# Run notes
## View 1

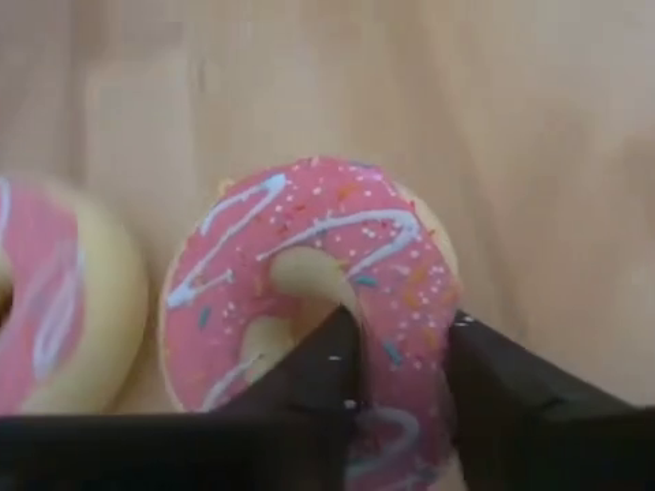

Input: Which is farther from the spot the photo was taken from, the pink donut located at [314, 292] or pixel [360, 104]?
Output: Pixel [360, 104]
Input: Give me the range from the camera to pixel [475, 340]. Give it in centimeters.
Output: 8.2 centimetres
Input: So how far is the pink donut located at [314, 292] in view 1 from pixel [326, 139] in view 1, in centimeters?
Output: 7.4 centimetres
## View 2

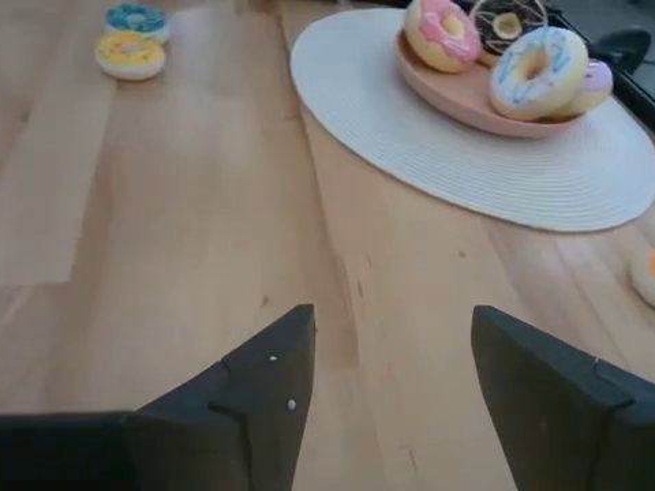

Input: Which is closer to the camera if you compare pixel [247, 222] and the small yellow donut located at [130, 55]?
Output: Pixel [247, 222]
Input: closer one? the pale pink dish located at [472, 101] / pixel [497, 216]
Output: Pixel [497, 216]
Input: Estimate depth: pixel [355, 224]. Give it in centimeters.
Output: 28.6 centimetres
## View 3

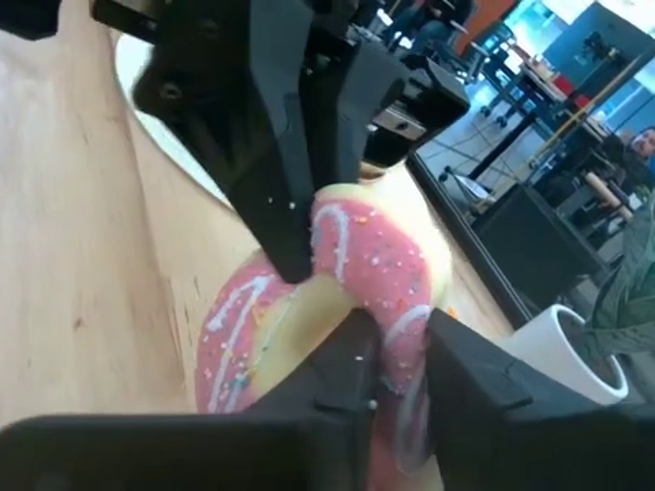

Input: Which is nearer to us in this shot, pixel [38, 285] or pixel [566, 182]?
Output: Pixel [38, 285]
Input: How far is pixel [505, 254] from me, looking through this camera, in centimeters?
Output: 210.4 centimetres
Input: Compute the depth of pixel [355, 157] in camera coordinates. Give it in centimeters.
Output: 14.4 centimetres
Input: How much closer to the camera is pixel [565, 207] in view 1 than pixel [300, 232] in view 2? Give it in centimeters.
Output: 13.8 centimetres
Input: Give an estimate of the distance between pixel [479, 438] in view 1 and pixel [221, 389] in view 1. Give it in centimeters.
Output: 5.5 centimetres
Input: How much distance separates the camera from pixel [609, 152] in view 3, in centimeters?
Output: 245.4 centimetres
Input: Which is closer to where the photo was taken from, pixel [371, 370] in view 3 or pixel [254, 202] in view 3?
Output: Pixel [371, 370] in view 3
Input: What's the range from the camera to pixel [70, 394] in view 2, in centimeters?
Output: 19.3 centimetres
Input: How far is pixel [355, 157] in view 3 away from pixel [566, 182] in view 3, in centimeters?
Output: 283.2 centimetres
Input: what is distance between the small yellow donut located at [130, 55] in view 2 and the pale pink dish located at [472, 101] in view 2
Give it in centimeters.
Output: 28.3 centimetres
